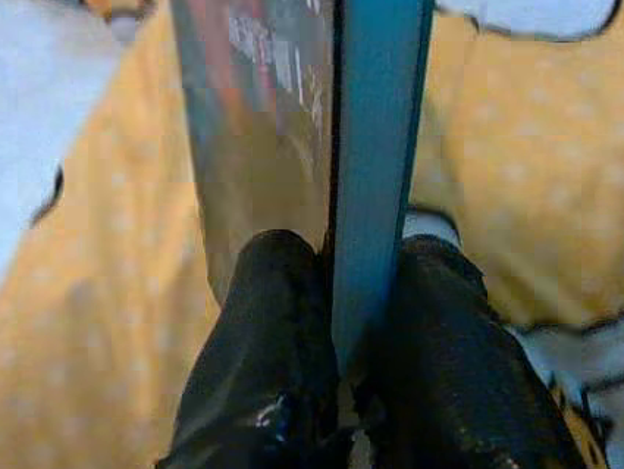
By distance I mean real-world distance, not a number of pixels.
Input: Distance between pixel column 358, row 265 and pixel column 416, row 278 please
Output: 0.8 cm
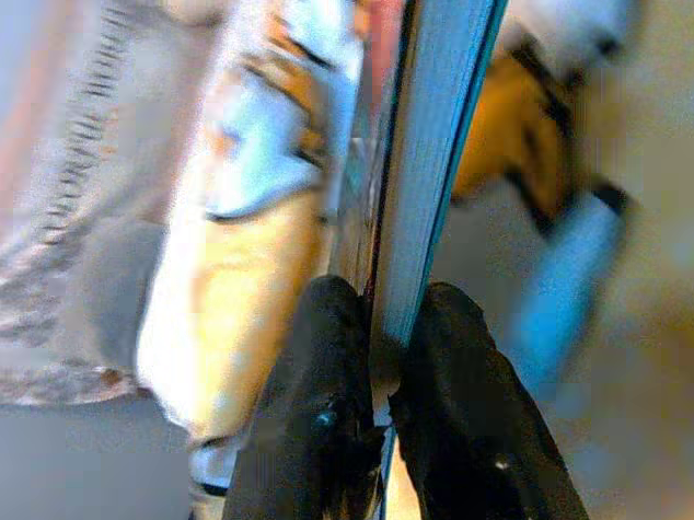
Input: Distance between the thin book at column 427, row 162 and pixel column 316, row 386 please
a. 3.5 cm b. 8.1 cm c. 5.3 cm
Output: a. 3.5 cm
